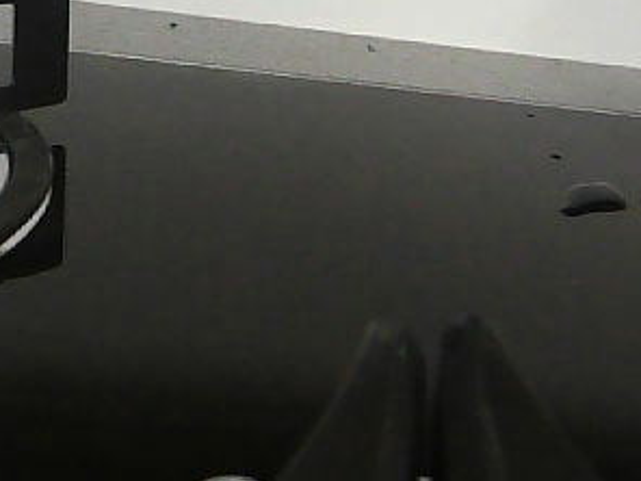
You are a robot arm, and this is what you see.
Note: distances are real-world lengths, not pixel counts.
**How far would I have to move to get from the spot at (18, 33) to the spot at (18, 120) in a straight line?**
Around 31 millimeters

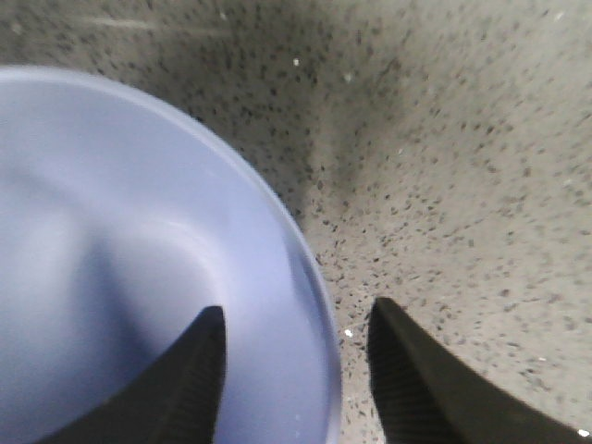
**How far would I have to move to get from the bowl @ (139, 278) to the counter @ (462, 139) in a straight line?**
Around 133 millimeters

